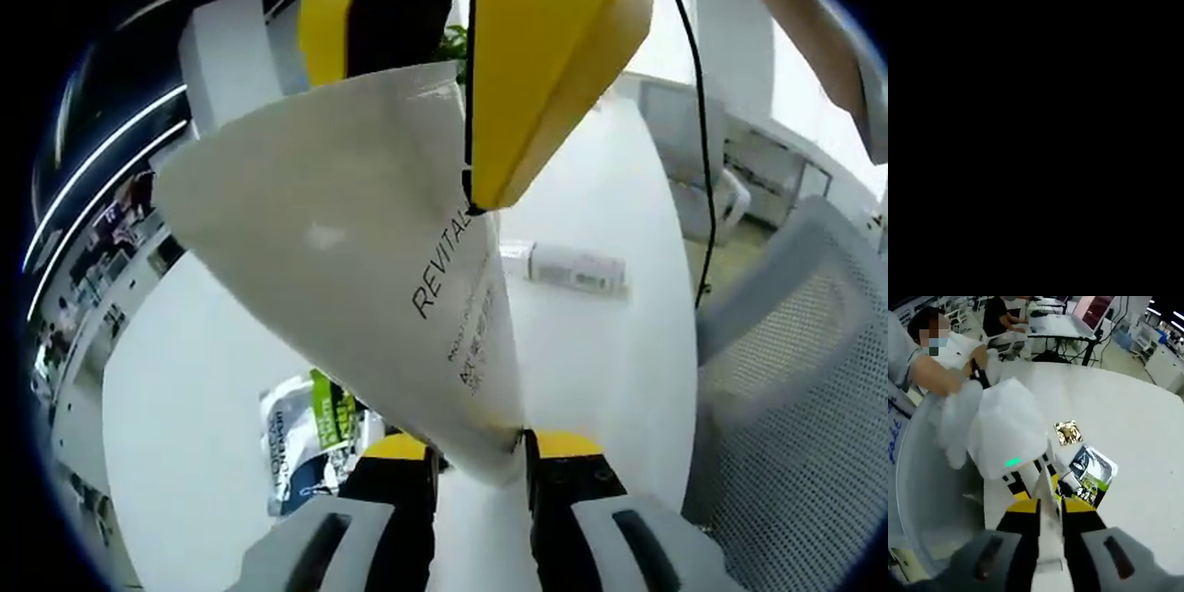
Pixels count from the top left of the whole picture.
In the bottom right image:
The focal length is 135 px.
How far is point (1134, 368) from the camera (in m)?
2.013
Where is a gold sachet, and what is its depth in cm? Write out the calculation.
Pixel: (1067, 431)
Edges: (1066, 422), (1071, 444)
Apparent span = √((1071 − 1066)² + (444 − 422)²) = 23 px
True span ≈ 6.0 cm
Depth = focal length × true span / apparent span = 135 × 6.0 / 23 = 35.2 cm
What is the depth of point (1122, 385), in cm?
49.0
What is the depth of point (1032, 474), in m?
0.291
